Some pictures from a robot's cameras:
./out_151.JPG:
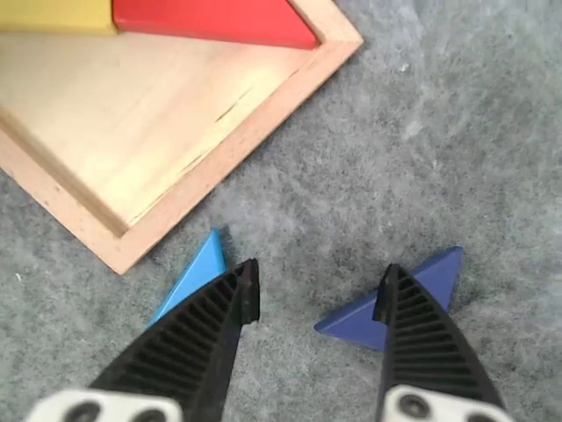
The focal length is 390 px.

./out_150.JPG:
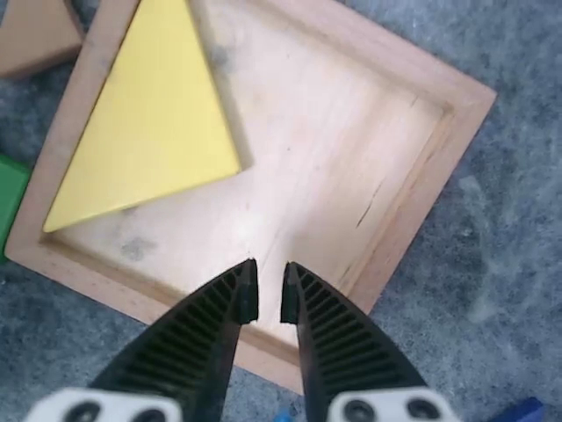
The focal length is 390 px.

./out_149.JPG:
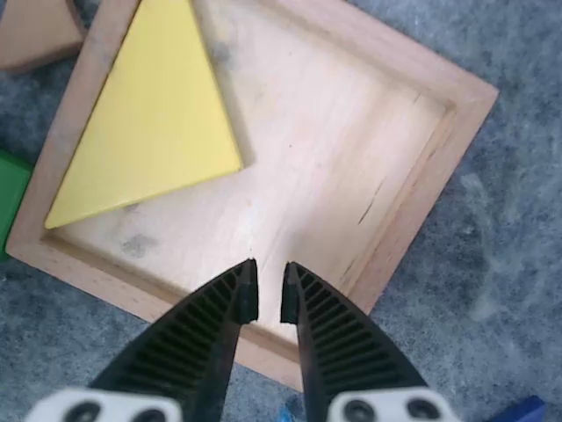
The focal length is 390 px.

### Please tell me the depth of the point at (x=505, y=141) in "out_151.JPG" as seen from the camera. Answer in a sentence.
The point at (x=505, y=141) in "out_151.JPG" sits 0.161 meters from the camera.

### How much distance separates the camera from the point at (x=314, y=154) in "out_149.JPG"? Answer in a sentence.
Measured from the camera, the point at (x=314, y=154) in "out_149.JPG" is 0.137 meters away.

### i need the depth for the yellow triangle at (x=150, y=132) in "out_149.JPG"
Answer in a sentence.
The estimated depth of the yellow triangle at (x=150, y=132) in "out_149.JPG" from the camera is 0.129 meters.

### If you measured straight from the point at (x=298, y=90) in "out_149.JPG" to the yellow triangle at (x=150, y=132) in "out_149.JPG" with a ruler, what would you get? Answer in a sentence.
The distance of the point at (x=298, y=90) in "out_149.JPG" from the yellow triangle at (x=150, y=132) in "out_149.JPG" is about 0.050 meters.

